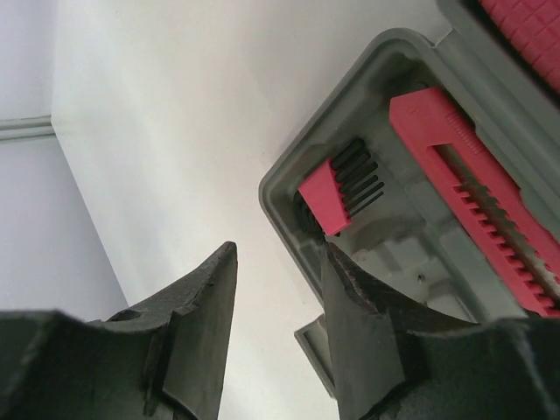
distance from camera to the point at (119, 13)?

about 32.0 centimetres

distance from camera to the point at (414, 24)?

about 13.9 centimetres

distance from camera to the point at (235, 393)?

about 35.9 centimetres

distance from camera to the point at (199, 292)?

about 8.9 centimetres

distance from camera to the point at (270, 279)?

about 25.8 centimetres

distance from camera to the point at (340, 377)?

about 9.9 centimetres

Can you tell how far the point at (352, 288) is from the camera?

about 9.3 centimetres

